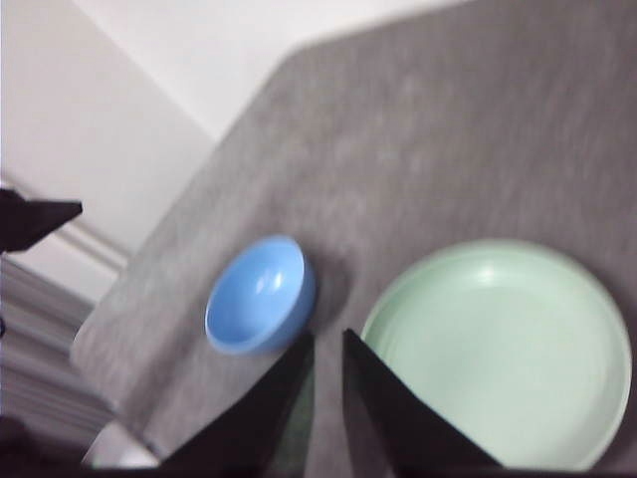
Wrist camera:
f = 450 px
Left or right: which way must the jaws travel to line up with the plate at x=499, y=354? The plate? right.
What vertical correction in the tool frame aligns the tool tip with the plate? Move 13.5 centimetres down.
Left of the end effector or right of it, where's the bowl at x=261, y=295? Left, I think.
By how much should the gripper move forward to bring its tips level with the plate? 18.4 centimetres more.
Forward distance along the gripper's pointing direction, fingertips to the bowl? About 37.2 centimetres.
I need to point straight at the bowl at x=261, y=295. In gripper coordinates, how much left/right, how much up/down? Go 7.8 centimetres left and 18.7 centimetres down.
